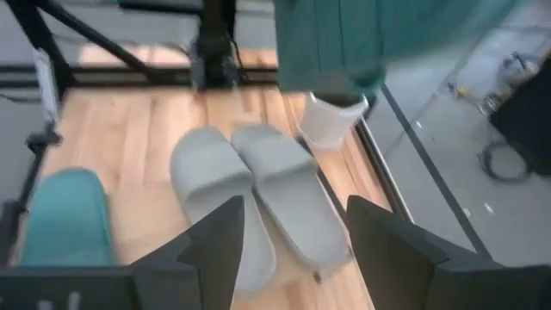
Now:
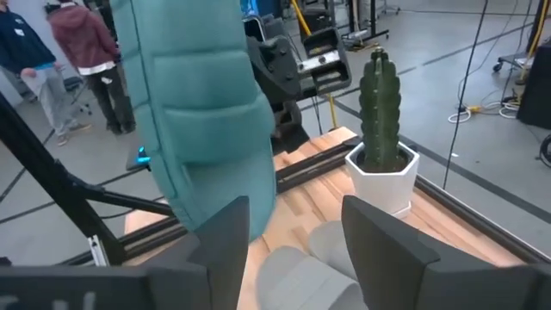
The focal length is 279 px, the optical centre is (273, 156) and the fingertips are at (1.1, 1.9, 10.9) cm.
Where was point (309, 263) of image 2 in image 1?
[223, 145]
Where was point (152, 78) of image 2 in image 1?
out of view
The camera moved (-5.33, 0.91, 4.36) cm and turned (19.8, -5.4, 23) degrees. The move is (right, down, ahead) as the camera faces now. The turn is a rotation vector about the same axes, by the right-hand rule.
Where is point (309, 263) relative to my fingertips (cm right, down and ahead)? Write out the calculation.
Same point in image 1: (223, 145)
Lens distortion: small
Without the rotation = (223, 145) rotated by (-19.8, 5.4, -23) degrees = (267, 258)
Parallax in x = 267 − 309 = -42 px
Pixels from centre = 267 − 273 = -6 px
Depth = (focal length × move right − pixels from centre × move ahead) ÷ parallax = (279 × (-5.33) − (-6) × 4.36) ÷ (-42) = (-1487.07 − (-26.16)) ÷ (-42) = -1460.91 ÷ (-42) = 34.8 cm
Right of the camera = (x − centre x) × depth ÷ focal length = (309 − 273) × 34.8 ÷ 279 = 4.5 cm
Down from the camera = (y − centre y) × depth ÷ focal length = (263 − 156) × 34.8 ÷ 279 = 13.3 cm
Offset = (right, down, depth) − fingertips = (4.5, 13.3, 34.8) − (1.1, 1.9, 10.9) = (3.4, 11.4, 23.9) cm
Is that point where the fingertips would close? no
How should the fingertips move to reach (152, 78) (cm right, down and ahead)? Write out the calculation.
Same point in image 1: out of view, so can't triangulate
Depth by eye ≈ 13.0 cm
Right of the camera = (x − centre x) × depth ÷ focal length = (152 − 273) × 13.0 ÷ 279 = -5.6 cm
Down from the camera = (y − centre y) × depth ÷ focal length = (78 − 156) × 13.0 ÷ 279 = -3.6 cm
Offset = (right, down, depth) − fingertips = (-5.6, -3.6, 13.0) − (1.1, 1.9, 10.9) = (-6.7, -5.5, 2.1) cm
Is that point where the fingertips would close? no
